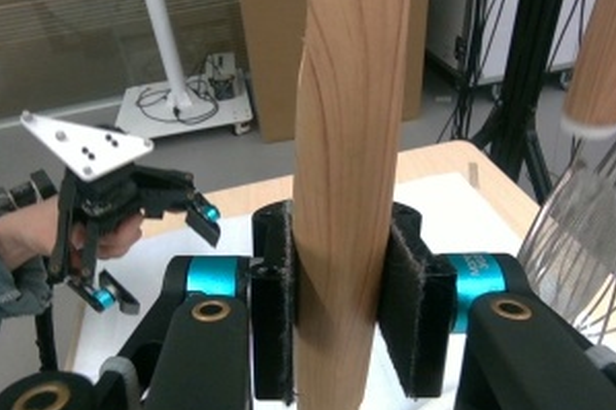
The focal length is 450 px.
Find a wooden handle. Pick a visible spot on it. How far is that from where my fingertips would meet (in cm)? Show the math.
Where the fingertips would meet: pixel (322, 247), depth ≈ 11.2 cm
Wooden handle: pixel (351, 75), depth ≈ 7.2 cm
Ahead = object depth - fingertip depth = 7.2 - 11.2 = -4.0 cm
Right of the fingertips ≈ 0.1 cm
Down from the fingertips ≈ -3.0 cm
Straight-line distance = sqrt(ahead^2 + right^2 + down^2) = sqrt((-4.0)^2 + 0.1^2 + (-3.0)^2) = 5.0 cm
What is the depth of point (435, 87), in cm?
227.4
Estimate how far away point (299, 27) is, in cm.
177.2
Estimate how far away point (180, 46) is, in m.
2.385
